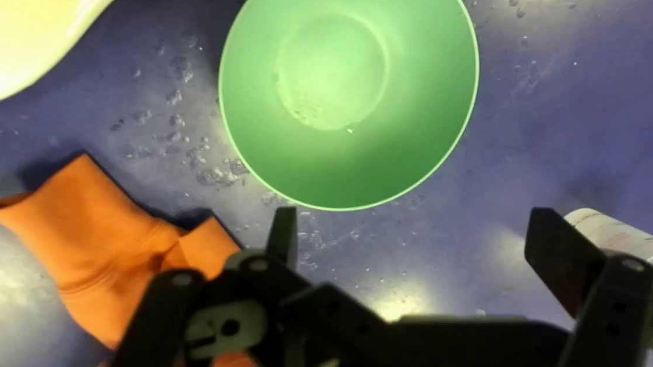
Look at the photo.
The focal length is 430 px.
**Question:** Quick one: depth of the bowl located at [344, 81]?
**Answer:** The bowl located at [344, 81] has a depth from the camera of 329 millimeters.

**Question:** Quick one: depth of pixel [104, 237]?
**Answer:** Pixel [104, 237] has a depth from the camera of 309 millimeters.

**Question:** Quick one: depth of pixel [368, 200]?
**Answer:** Pixel [368, 200] has a depth from the camera of 292 millimeters.

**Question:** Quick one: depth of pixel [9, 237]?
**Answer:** Pixel [9, 237] has a depth from the camera of 320 millimeters.

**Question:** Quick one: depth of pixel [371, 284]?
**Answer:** Pixel [371, 284] has a depth from the camera of 418 millimeters.

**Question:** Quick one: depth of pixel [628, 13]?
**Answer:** Pixel [628, 13] has a depth from the camera of 367 millimeters.

